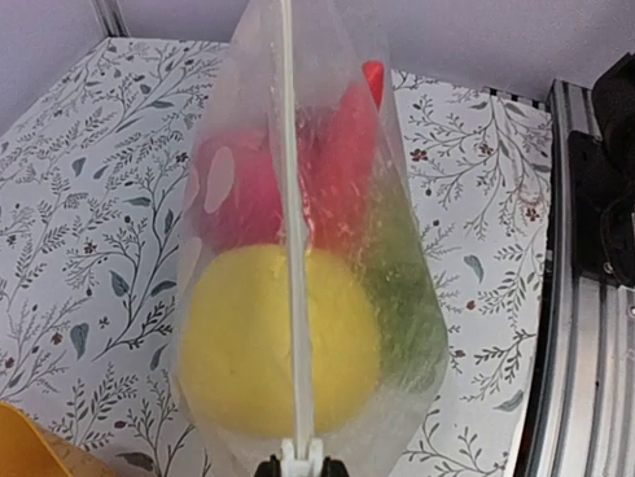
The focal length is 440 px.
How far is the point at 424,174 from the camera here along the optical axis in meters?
0.425

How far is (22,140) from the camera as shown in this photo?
19.81 inches

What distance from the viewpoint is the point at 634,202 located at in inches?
13.46

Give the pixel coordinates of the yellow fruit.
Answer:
[277, 338]

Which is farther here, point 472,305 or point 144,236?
point 144,236

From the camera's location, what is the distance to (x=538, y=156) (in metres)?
0.438

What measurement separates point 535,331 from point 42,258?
1.516 feet

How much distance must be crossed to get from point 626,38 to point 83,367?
70.2 centimetres

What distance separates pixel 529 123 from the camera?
469 mm

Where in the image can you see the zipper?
[293,209]

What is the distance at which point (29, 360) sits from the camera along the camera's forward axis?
0.323 m

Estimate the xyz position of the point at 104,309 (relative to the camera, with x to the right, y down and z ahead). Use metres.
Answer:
(-0.186, 0.061, 0.352)

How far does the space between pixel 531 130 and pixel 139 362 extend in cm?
47.1

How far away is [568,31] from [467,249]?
0.347 metres

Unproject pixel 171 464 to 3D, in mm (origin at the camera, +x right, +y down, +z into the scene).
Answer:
(-104, 162, 276)

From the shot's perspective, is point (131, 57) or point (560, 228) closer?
point (560, 228)

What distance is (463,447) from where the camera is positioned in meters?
0.276

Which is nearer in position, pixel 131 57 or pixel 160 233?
pixel 160 233

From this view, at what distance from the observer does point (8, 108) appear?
0.535 meters
